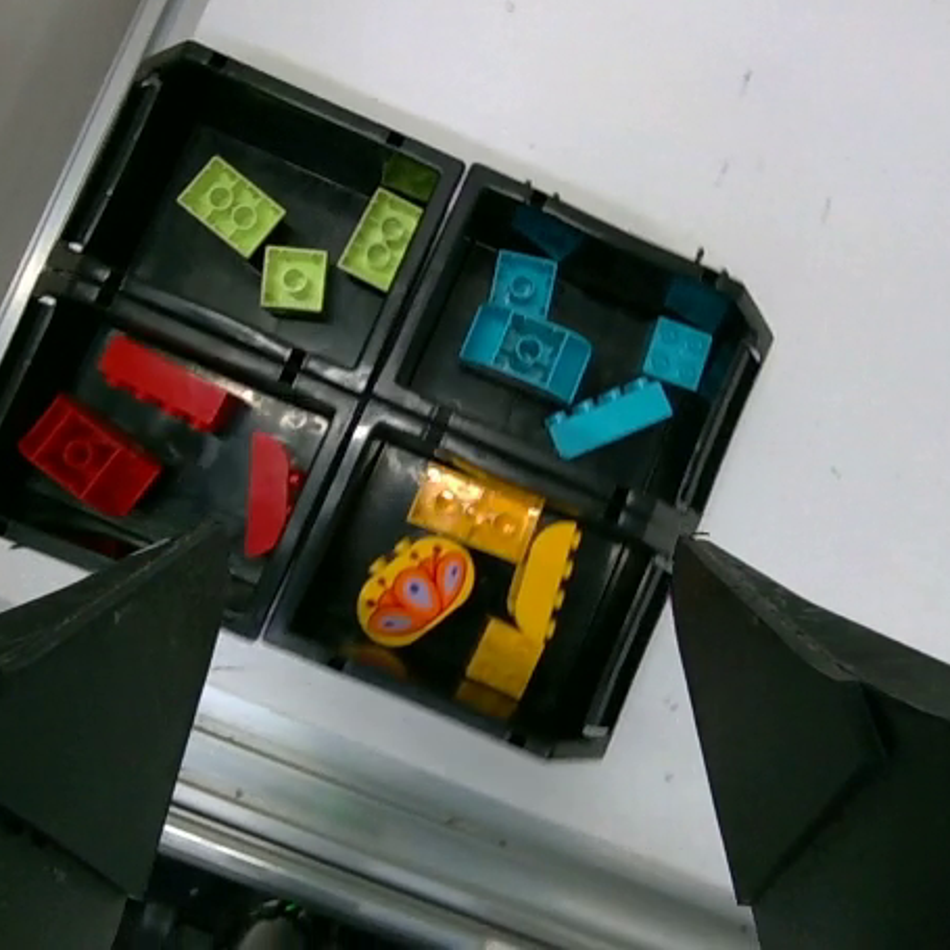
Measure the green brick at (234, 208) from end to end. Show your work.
Physical span ≈ 4.7 cm
Edges: (197, 177), (266, 235)
Span in pixels = sqrt((266 - 197)^2 + (235 - 177)^2) = 90 px
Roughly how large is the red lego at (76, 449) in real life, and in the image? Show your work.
Physical span ≈ 6.1 cm
Edges: (38, 420), (138, 496)
Span in pixels = sqrt((138 - 38)^2 + (496 - 420)^2) = 126 px
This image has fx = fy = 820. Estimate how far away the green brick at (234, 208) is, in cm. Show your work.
Distance = focal length * physical span / span in pixels = 820 * 4.7 / 90 = 42.8 cm
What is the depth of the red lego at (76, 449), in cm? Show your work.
Distance = focal length * physical span / span in pixels = 820 * 6.1 / 126 = 39.7 cm
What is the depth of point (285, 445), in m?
0.42
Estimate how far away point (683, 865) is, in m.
0.45
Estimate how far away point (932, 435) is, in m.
0.47
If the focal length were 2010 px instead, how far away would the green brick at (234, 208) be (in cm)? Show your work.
Distance = focal length * physical span / span in pixels = 2010 * 4.7 / 90 = 105.0 cm
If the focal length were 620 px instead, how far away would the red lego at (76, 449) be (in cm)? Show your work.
Distance = focal length * physical span / span in pixels = 620 * 6.1 / 126 = 30.0 cm
